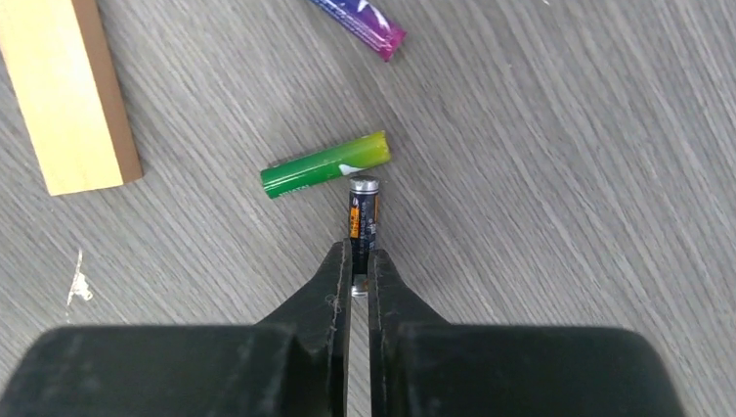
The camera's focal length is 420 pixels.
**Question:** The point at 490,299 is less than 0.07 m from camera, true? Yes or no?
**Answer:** no

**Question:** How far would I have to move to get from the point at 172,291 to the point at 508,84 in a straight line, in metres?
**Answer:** approximately 0.142 m

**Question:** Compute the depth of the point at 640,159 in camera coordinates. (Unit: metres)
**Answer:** approximately 0.147 m

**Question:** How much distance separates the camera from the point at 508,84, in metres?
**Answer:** approximately 0.140 m

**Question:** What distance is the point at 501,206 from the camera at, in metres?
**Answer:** approximately 0.151 m

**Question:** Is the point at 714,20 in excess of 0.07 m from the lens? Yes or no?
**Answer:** yes

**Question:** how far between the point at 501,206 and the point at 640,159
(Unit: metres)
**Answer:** approximately 0.051 m

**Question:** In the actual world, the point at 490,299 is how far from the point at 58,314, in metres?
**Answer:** approximately 0.165 m

